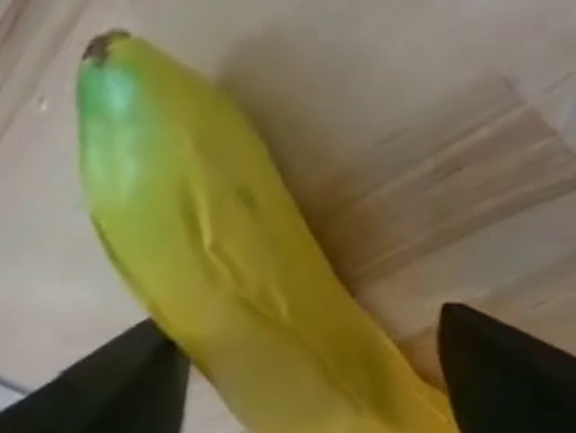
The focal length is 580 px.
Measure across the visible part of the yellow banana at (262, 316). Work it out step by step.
Real size: about 2.9 cm
Edge pixels: (197, 369), (329, 263)
Size in pixels = sqrt((329 - 197)^2 + (369 - 263)^2) = 169 px
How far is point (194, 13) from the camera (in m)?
0.085
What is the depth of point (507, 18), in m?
0.082
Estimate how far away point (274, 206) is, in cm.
9.3
